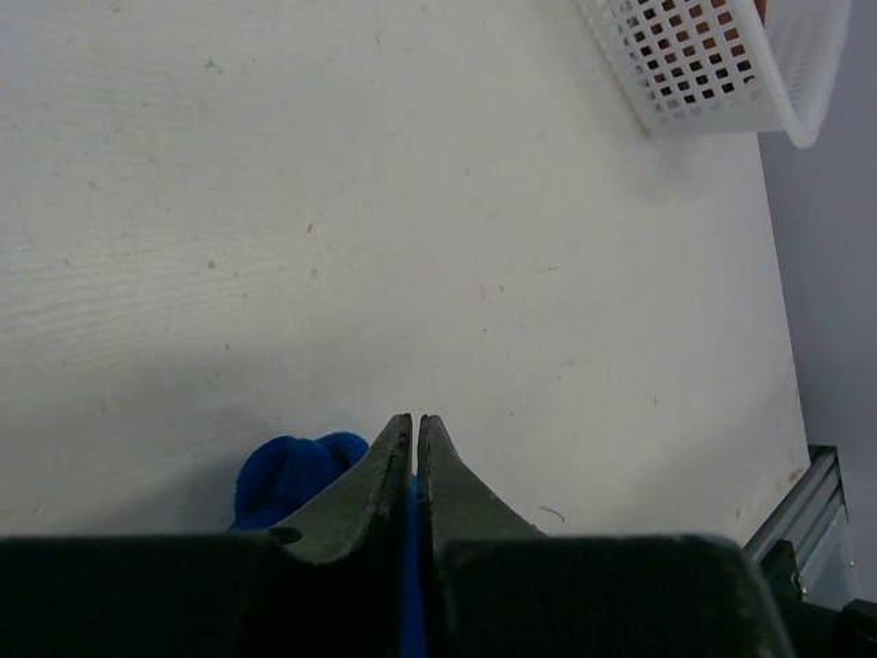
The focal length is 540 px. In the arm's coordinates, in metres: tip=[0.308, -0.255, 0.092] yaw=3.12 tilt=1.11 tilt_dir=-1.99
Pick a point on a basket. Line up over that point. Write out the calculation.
Basket: pixel (699, 65)
Spot straight below the gripper: (294, 415)
Offset right in the picture ~ 0.236 m
Offset up in the picture ~ 0.220 m
Picture right, in the arm's axes = (cos(yaw), sin(yaw)) = (cos(3.12), sin(3.12)) = (-1.000, 0.022)
Picture up, in the arm's axes = (-sin(yaw), cos(yaw)) = (-0.022, -1.000)
Move = offset right * picture right + offset up * picture up = 0.236 * (-1.000, 0.022) + 0.220 * (-0.022, -1.000) = (-0.241, -0.215) m
Goal = tip + move = (0.308, -0.255) + (-0.241, -0.215) = (0.067, -0.470) m
Distance to move = sqrt((-0.241)**2 + (-0.215)**2) = 0.323 m
Lined up to begin with (within 0.02 m)? 0.323 >= 0.02, so no
